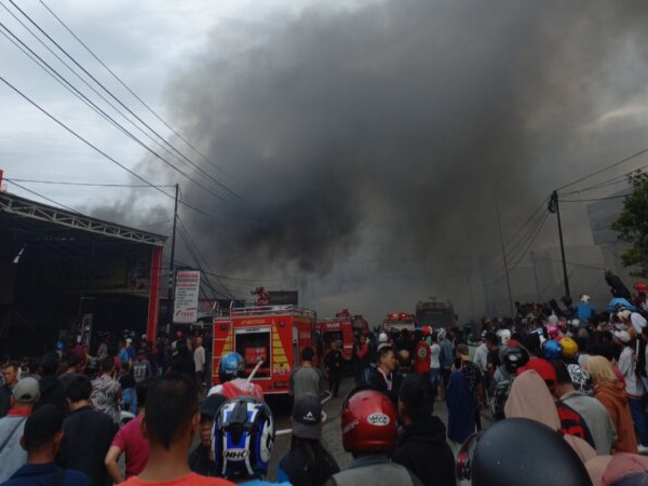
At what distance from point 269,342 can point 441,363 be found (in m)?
4.29

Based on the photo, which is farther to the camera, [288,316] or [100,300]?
[100,300]

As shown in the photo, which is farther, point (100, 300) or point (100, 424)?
point (100, 300)

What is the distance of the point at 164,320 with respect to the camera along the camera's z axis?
29.1 metres

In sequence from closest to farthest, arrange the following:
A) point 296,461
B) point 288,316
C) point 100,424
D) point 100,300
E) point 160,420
point 160,420 → point 296,461 → point 100,424 → point 288,316 → point 100,300

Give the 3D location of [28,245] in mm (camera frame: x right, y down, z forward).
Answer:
(-15120, 147, 21197)

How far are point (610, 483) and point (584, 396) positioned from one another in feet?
8.83

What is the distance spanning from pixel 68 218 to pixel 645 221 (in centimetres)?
2520

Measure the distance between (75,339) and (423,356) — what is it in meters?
18.6

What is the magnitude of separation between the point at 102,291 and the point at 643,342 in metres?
23.8

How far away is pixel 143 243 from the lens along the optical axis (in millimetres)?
21828

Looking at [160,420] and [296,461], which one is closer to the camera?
[160,420]

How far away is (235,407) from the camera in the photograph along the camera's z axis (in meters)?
1.93

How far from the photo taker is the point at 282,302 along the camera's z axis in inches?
1114

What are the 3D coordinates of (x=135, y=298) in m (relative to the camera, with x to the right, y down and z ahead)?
(-11.43, 3.38, 25.16)

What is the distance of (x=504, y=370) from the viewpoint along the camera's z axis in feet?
16.0

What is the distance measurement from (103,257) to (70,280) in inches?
89.8

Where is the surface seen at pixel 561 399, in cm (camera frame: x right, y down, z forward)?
(188, 124, 331)

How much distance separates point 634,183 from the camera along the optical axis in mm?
18358

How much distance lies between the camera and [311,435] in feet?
7.76

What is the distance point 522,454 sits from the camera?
104 cm

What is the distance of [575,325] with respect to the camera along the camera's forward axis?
30.2ft

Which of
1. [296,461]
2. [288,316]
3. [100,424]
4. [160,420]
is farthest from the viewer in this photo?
[288,316]
